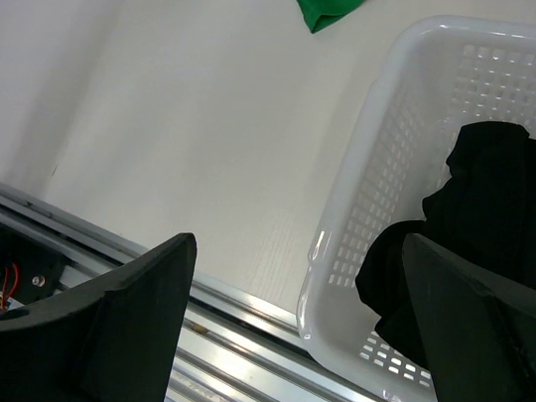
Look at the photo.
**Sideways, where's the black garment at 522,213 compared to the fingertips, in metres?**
Looks like 0.135 metres right.

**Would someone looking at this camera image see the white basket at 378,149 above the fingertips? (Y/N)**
Y.

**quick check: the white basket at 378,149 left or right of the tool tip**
Right!

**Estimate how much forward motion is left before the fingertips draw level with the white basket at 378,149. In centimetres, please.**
Around 13.2 centimetres to go.

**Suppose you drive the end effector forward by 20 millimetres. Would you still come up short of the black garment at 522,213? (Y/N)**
Y

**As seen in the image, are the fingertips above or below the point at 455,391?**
The fingertips appear above the point at 455,391 in the image.

